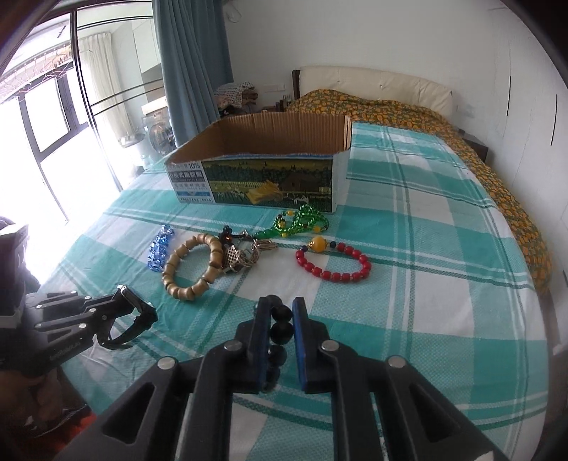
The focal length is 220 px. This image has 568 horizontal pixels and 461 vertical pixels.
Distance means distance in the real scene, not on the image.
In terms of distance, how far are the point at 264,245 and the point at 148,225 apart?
0.729 ft

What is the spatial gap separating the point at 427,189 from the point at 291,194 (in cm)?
24.4

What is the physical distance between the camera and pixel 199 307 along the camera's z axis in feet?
0.682

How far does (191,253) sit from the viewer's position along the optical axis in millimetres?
265

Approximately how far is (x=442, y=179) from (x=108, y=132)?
3.325 metres

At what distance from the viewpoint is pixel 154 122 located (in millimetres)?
2014

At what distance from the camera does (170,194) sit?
0.391 m

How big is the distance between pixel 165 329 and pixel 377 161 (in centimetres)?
45.6

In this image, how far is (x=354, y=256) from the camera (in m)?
0.229

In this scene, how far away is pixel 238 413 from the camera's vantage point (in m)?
0.132

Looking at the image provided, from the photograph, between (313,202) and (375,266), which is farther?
(313,202)

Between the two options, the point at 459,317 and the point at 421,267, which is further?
the point at 421,267

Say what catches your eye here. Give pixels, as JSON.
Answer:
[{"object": "red bead bracelet", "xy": [334, 262]}]

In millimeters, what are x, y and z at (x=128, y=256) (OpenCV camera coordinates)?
(-232, 18, 275)

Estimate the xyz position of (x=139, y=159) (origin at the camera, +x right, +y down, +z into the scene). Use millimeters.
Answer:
(-1948, -1192, 2394)

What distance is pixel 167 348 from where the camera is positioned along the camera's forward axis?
0.175 meters

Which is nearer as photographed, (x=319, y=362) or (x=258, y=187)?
(x=319, y=362)

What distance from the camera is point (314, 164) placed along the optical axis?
241mm
